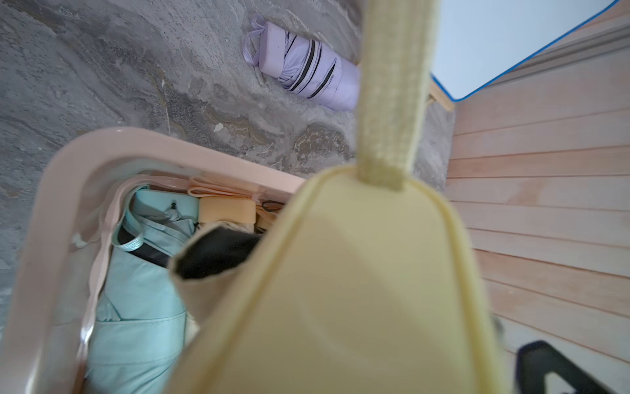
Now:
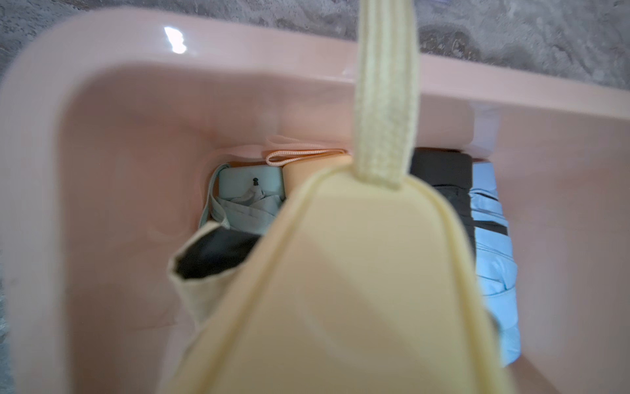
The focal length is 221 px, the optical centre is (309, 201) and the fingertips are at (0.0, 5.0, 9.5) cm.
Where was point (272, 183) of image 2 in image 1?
[188, 209]
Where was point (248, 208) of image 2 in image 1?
[164, 226]
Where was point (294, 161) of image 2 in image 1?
[211, 196]
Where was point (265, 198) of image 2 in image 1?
[180, 221]
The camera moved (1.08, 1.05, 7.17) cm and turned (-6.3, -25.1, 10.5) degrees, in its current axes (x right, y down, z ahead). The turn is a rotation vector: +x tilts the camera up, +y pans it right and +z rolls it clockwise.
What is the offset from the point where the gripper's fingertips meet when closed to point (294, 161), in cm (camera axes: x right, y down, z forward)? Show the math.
Match in image 1: (211, 196)
Lens distortion: small, but non-square pixels can throw off triangulation
Depth: about 15.2 cm
Right of the camera: about -1.0 cm
Down from the camera: about -2.6 cm
From the fingertips = (right, down, depth) - fingertips = (-1.0, -2.6, 15.2) - (0.0, 5.0, 9.5) = (-1.0, -7.6, 5.7) cm
If I closed now, would that point be between the fingertips? no
